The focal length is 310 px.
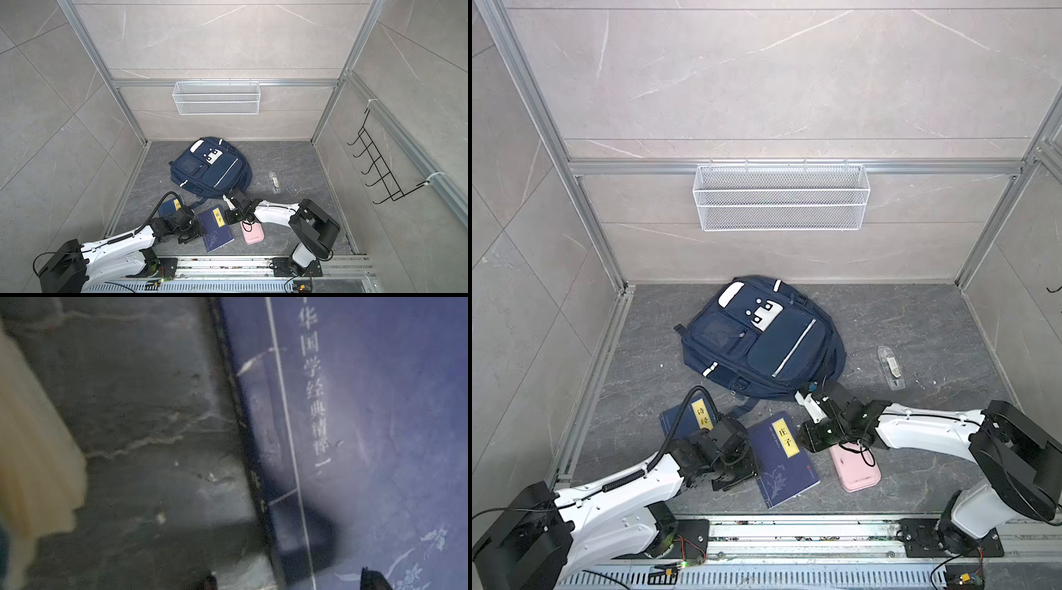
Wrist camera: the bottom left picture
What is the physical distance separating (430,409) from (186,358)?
7.1cm

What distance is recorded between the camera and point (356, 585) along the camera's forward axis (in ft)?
0.368

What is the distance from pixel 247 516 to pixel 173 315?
5.5 centimetres

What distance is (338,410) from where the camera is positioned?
0.254 ft

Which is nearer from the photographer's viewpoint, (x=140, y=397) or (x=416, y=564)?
(x=140, y=397)

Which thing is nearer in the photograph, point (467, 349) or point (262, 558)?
point (467, 349)

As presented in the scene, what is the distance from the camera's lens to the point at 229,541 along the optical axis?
96mm

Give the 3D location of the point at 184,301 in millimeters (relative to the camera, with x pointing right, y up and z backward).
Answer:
(-10, 28, -66)

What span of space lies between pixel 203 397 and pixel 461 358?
0.074m

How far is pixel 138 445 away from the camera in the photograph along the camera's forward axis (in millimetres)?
76

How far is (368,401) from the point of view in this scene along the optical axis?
78 millimetres

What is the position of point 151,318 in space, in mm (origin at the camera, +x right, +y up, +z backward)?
(-16, 24, -66)

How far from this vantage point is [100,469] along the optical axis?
75 mm

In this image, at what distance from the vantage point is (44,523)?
7.6 cm

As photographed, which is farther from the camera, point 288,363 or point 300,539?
point 300,539

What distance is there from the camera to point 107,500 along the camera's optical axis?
0.079 metres

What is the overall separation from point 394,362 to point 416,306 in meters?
0.014

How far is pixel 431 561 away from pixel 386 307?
102 mm

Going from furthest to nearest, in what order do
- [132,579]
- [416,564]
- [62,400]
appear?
[416,564] → [132,579] → [62,400]

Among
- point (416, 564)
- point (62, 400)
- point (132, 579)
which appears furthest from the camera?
point (416, 564)

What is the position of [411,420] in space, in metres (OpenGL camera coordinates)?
(0.053, 0.007, -0.085)

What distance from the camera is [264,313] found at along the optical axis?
6.3 cm
